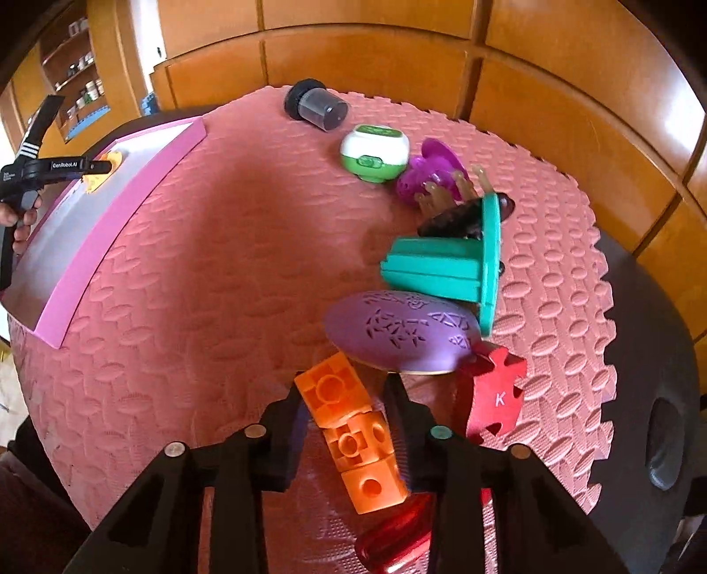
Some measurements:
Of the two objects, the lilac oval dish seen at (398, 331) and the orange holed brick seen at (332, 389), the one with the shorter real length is the orange holed brick.
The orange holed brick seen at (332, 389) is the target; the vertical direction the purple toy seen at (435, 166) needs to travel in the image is down.
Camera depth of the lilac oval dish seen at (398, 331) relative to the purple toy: closer.
